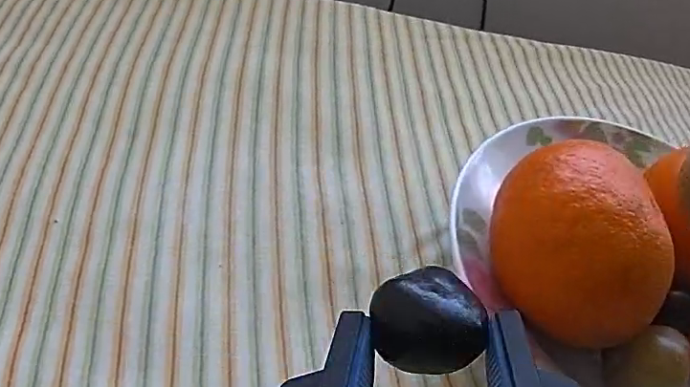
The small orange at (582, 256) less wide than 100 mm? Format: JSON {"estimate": true}
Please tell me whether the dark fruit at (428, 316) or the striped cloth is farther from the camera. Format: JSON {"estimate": "striped cloth"}
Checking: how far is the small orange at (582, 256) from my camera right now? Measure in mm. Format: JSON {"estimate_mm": 176}
